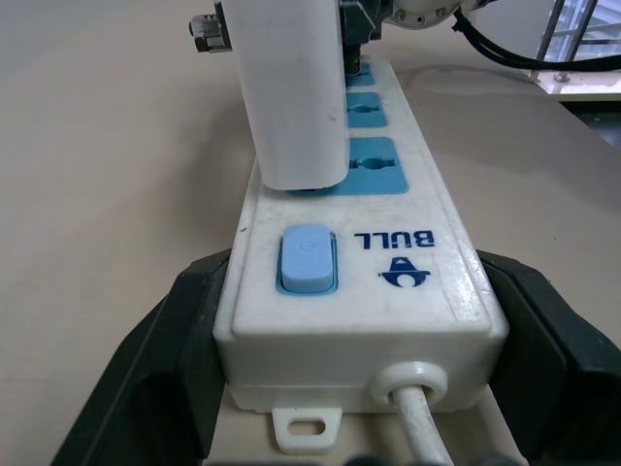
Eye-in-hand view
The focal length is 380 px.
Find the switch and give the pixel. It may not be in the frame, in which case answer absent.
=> x=308, y=256
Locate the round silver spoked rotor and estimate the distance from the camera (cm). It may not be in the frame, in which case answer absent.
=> absent
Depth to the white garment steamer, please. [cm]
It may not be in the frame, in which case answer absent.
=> absent
